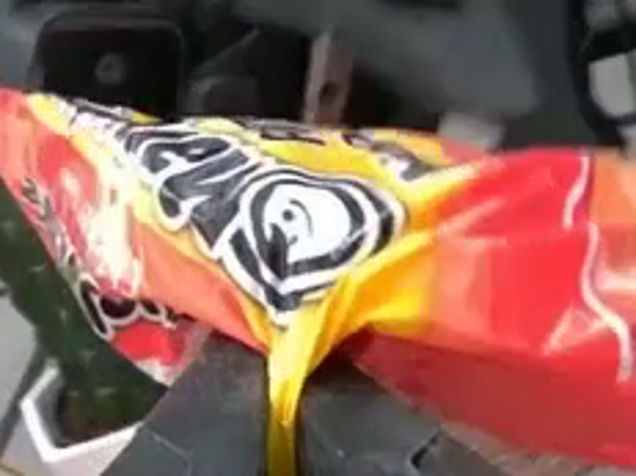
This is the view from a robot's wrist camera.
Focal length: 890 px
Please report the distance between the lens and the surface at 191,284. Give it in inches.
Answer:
The camera is 4.2 in from the surface at 191,284.
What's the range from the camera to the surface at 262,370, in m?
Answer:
Roughly 0.091 m.
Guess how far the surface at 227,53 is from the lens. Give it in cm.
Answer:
Its depth is about 24.0 cm.
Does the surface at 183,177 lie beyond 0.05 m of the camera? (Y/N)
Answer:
Y
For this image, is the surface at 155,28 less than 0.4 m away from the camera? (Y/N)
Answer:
Y
